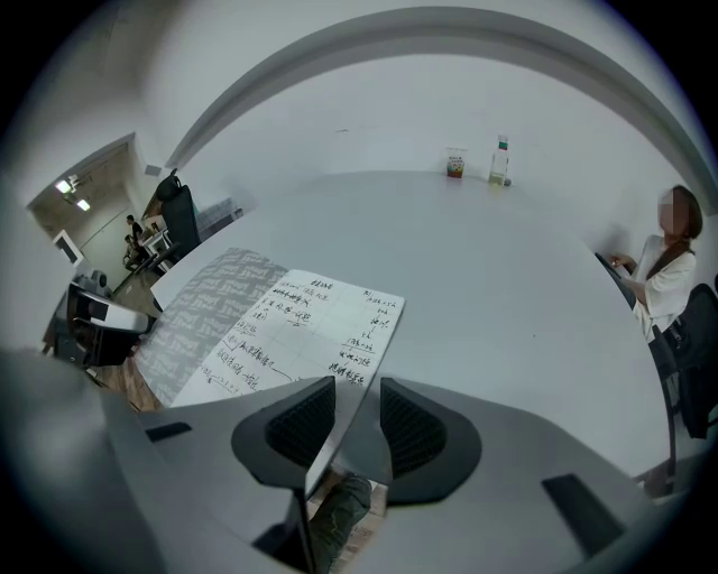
Work out how far point [475, 271] is from the camera's viewpoint. A rough figure will do. 17 cm
Point [330, 299] — depth? A rough figure will do. 17 cm
What distance is there between point [481, 350] and point [330, 299]? A rough figure will do. 14 cm
Is point [485, 298] nearer the camera than point [337, 404] is? Yes or no? No
How far off is point [481, 350] from whoever took this picture? A rough figure will do. 11 cm
If you measured from the camera, would point [306, 379] or point [427, 233] be closer? Point [306, 379]
From point [427, 233], how far is point [337, 404]? A rough figure will do. 24 cm
